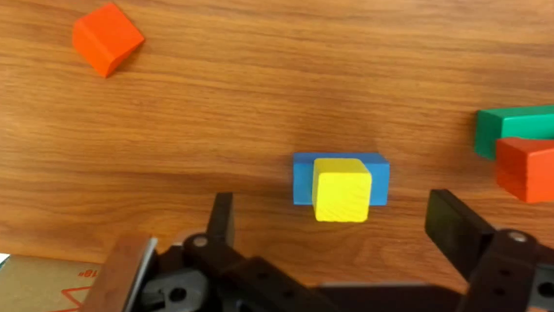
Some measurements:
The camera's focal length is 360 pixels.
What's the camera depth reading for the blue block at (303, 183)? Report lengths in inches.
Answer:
Roughly 9.6 inches.
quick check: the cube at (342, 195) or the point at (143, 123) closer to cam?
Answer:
The cube at (342, 195).
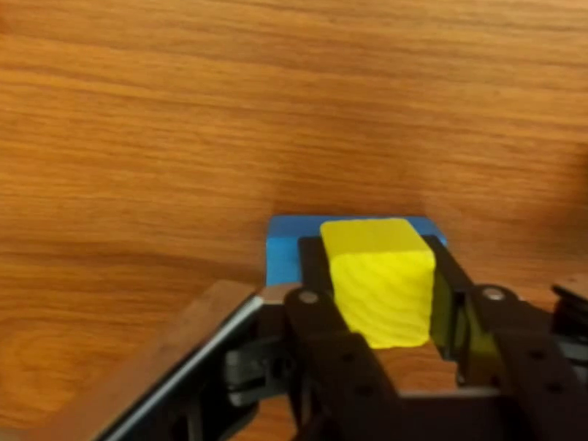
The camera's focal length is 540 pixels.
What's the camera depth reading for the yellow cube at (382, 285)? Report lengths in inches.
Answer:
Roughly 5.9 inches.
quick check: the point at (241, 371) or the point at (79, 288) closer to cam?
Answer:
The point at (241, 371).
